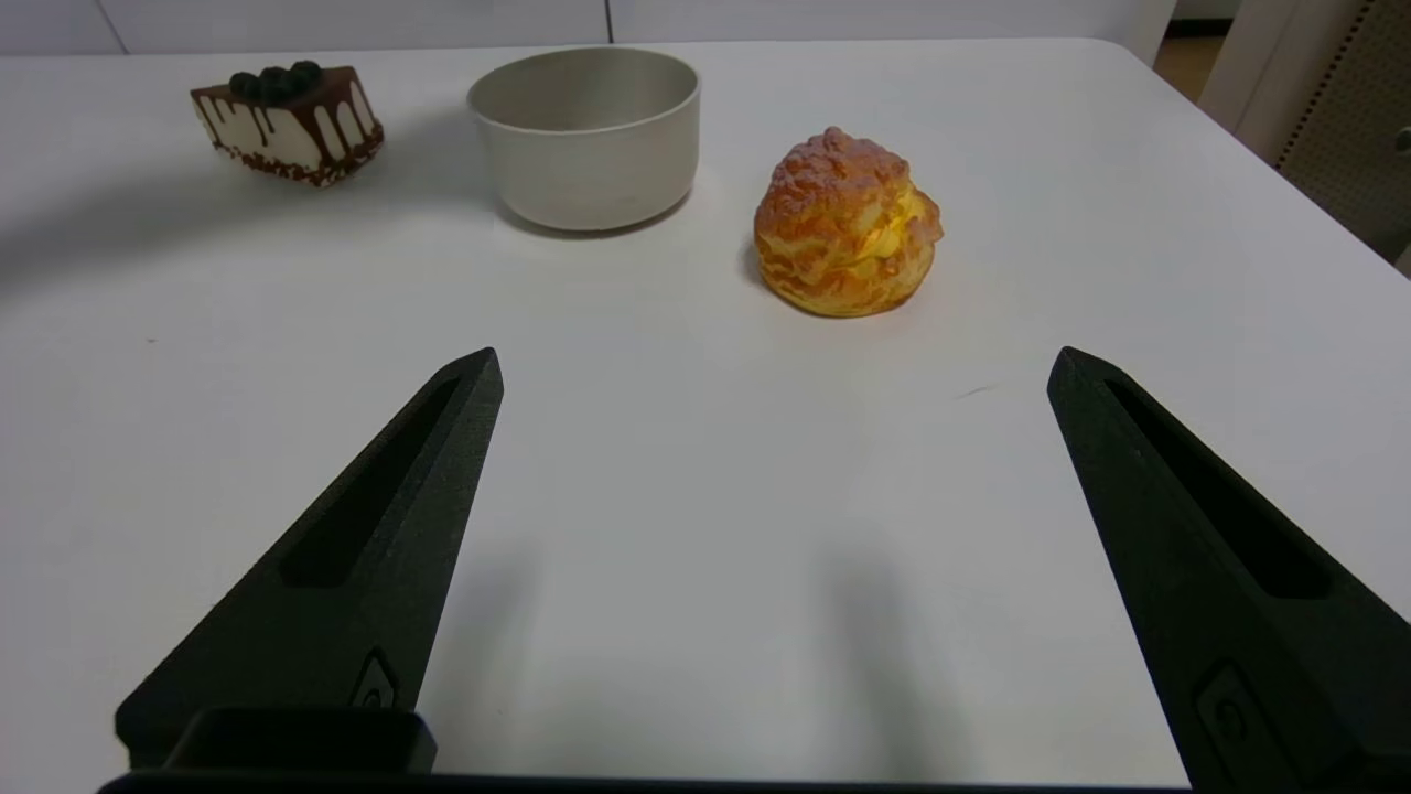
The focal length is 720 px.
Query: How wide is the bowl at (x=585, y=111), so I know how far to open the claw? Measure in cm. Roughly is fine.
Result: 11 cm or so.
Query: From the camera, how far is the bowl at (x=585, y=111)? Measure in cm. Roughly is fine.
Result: About 43 cm from the camera.
